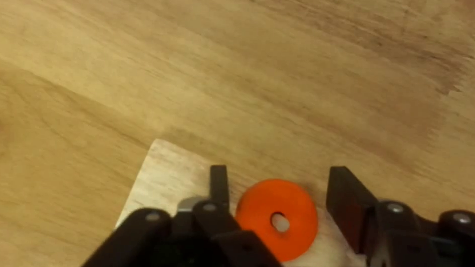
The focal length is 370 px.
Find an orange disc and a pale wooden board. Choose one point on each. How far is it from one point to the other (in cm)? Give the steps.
Orange disc: pixel (275, 196), depth ≈ 16.5 cm
Pale wooden board: pixel (172, 180), depth ≈ 17.5 cm
Offset in the image plane ≈ 4.8 cm
Depth offset = 17.5 - 16.5 = 1.0 cm
Total distance = √(offset in the image plane² + depth offset²) = √(4.8² + 1.0²) = 4.9 cm
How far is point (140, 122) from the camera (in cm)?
18.7
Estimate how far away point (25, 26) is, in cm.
18.9
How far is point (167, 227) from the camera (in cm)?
11.5
